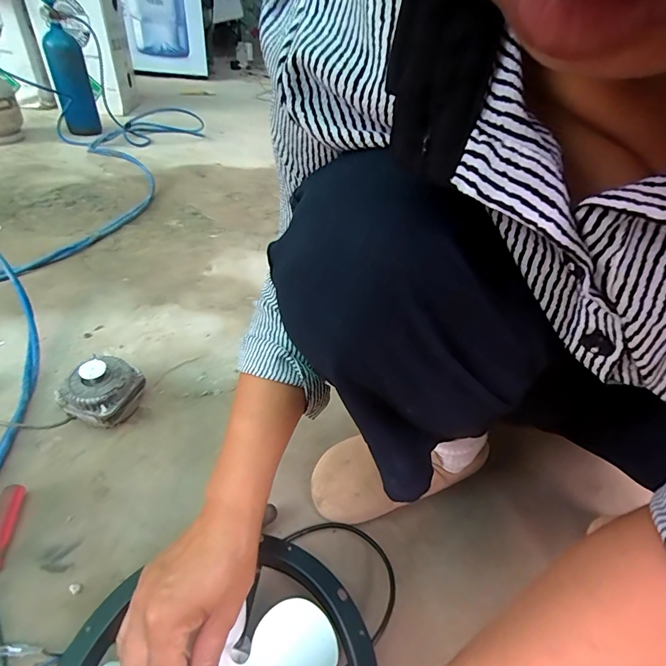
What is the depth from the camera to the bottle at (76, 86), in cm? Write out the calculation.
Edge pixels: (54, 23), (86, 136)
Actual size across the view: about 38.5 cm
Size in pixels = sqrt((86 - 54)^2 + (136 - 23)^2) = 117 px
Focal length: about 390 px
Depth = focal length * actual size / size in pixels = 390 * 38.5 / 117 = 128.3 cm
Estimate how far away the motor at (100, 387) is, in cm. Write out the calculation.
Edge pixels: (124, 359), (80, 420)
Actual size across the view: about 10.1 cm
Size in pixels = sqrt((124 - 80)^2 + (420 - 359)^2) = 75 px
Depth = focal length * actual size / size in pixels = 390 * 10.1 / 75 = 52.5 cm
